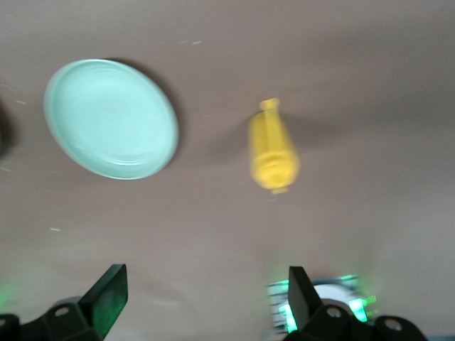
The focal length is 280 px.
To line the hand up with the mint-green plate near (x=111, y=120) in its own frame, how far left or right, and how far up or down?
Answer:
18cm to the left and 11cm up
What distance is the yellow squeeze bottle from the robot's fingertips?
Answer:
17cm
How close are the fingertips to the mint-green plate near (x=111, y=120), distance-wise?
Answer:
36cm
